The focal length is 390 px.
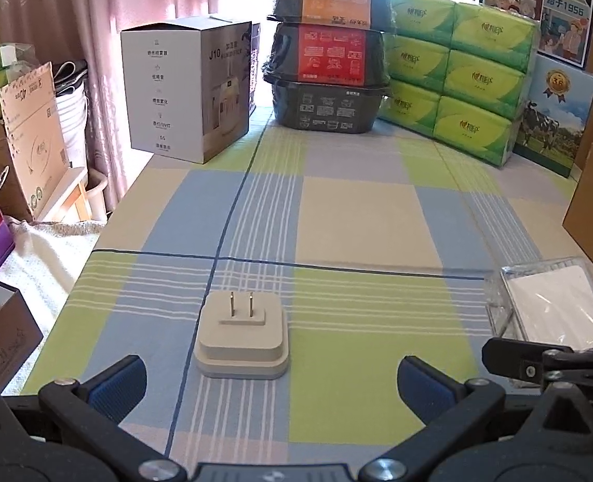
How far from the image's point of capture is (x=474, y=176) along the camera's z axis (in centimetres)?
53.5

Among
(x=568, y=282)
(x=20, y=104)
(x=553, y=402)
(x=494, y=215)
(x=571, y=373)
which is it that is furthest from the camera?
(x=20, y=104)

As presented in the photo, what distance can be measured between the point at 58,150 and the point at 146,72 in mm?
901

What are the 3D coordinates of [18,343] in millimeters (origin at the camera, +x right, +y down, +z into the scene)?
(-444, 159, 489)

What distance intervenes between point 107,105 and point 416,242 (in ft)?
4.560

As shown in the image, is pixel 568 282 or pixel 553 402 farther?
pixel 568 282

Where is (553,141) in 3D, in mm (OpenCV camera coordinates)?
(467, -186, 575)

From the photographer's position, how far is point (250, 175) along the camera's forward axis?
47.8 cm

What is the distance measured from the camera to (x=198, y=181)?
0.455m

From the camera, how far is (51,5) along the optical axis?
1151mm

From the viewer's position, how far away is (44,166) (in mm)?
994

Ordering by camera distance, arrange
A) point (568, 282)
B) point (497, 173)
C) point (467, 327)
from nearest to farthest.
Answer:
point (568, 282)
point (467, 327)
point (497, 173)

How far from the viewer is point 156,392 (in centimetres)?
23.1

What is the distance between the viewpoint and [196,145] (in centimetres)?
47.8

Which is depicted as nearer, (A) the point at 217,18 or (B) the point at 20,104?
(A) the point at 217,18

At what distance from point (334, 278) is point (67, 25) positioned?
1.579m

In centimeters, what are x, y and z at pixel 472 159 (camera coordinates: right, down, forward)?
(29.2, -13.7, 58.6)

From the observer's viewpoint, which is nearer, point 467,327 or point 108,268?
point 467,327

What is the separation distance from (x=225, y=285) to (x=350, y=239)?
0.444 feet

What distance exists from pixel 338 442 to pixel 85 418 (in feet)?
0.597

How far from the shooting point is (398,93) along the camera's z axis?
637 millimetres

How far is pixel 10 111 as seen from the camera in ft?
2.481

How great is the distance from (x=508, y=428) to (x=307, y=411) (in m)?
0.171
